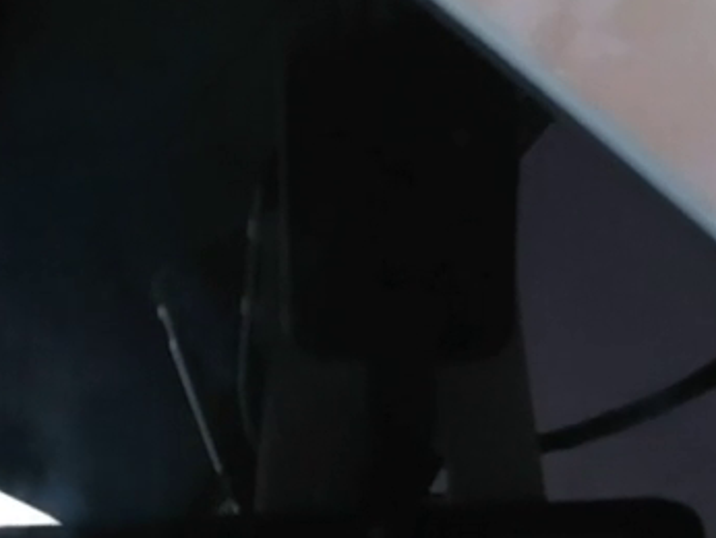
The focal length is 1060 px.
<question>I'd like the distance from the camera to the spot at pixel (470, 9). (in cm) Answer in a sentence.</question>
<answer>By my estimate, the spot at pixel (470, 9) is 13.1 centimeters from the camera.</answer>
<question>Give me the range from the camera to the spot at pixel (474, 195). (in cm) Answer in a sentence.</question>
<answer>The depth of the spot at pixel (474, 195) is 7.6 centimeters.</answer>
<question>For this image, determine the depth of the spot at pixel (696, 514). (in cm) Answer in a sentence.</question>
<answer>The spot at pixel (696, 514) has a depth from the camera of 7.7 centimeters.</answer>
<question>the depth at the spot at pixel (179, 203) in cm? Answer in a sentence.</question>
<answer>The depth of the spot at pixel (179, 203) is 7.6 centimeters.</answer>
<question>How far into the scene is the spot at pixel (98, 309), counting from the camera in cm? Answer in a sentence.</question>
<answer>Relative to the camera, the spot at pixel (98, 309) sits at a depth of 7.7 centimeters.</answer>
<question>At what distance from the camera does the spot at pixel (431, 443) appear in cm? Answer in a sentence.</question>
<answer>In this image, the depth of the spot at pixel (431, 443) is roughly 7.7 centimeters.</answer>
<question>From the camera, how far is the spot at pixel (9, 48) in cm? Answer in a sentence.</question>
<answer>Seen from the camera, the spot at pixel (9, 48) lies at a depth of 7.5 centimeters.</answer>
